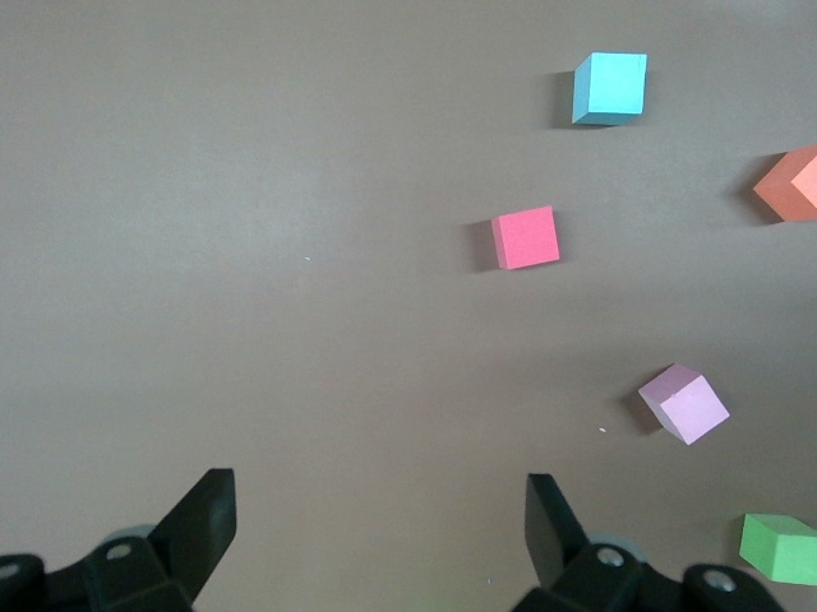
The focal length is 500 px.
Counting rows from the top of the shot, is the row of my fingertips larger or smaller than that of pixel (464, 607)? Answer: The row number is smaller for the fingertips.
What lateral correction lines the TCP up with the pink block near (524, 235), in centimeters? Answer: 13.3 centimeters to the right or so.
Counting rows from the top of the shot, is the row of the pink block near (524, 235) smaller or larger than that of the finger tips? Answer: The row number is smaller for the pink block near (524, 235).
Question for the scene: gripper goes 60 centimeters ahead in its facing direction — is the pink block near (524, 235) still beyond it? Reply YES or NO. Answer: NO.
